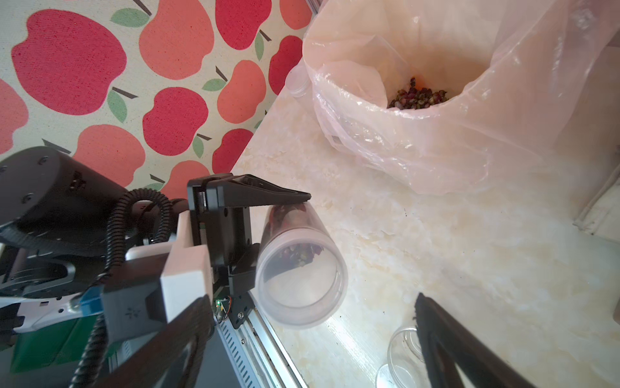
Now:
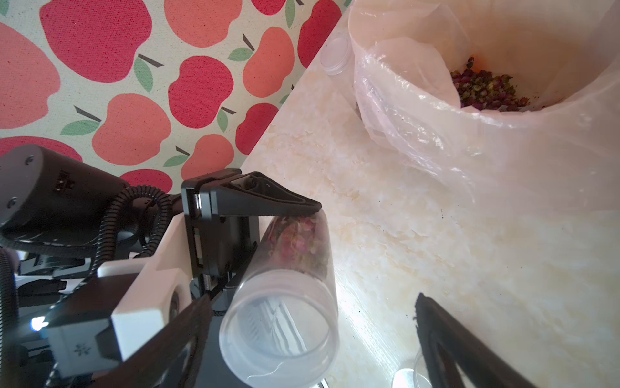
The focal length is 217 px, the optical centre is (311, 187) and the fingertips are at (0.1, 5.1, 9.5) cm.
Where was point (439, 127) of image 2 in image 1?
[377, 127]
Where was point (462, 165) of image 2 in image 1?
[398, 155]
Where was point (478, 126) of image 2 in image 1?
[401, 121]
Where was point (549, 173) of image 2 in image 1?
[457, 153]
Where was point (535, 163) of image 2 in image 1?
[445, 146]
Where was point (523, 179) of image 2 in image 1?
[441, 160]
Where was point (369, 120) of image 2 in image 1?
[326, 128]
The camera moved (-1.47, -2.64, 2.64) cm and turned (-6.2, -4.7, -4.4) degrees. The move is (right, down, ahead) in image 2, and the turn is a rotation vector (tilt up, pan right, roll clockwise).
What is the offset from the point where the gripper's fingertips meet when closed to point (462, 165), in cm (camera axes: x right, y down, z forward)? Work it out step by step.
In image 1: (398, 155)
Lens distortion: small
Without the rotation = (398, 155) rotated by (6.2, 4.7, 4.4) degrees = (425, 137)
Parallax in x = 425 - 462 = -37 px
Pixels from centre = 425 - 311 = 114 px
Depth = (focal length * move right - pixels from centre * move ahead) / parallax = (217 * (-1.47) - 114 * 2.64) / (-37) = (-318.99 - 300.96) / (-37) = -619.95 / (-37) = 16.8 cm
Right of the camera = (x - centre x) * depth / focal length = (462 - 311) * 16.8 / 217 = 11.7 cm
Down from the camera = (y - centre y) * depth / focal length = (165 - 187) * 16.8 / 217 = -1.7 cm
From the fingertips = (right, down, depth) - fingertips = (11.7, -1.7, 16.8) - (0.1, 5.1, 9.5) = (11.6, -6.8, 7.3) cm
Is that point where the fingertips would close? no
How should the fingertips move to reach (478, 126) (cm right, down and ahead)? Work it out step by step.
In image 1: (401, 121)
Lens distortion: small
Without the rotation = (401, 121) rotated by (6.2, 4.7, 4.4) degrees = (433, 100)
Parallax in x = 433 - 478 = -45 px
Pixels from centre = 433 - 311 = 122 px
Depth = (focal length * move right - pixels from centre * move ahead) / parallax = (217 * (-1.47) - 122 * 2.64) / (-45) = (-318.99 - 322.08) / (-45) = -641.07 / (-45) = 14.2 cm
Right of the camera ~ 10.9 cm
Down from the camera ~ -3.7 cm
From the fingertips = (right, down, depth) - fingertips = (10.9, -3.7, 14.2) - (0.1, 5.1, 9.5) = (10.8, -8.8, 4.7) cm
Is that point where the fingertips would close? no
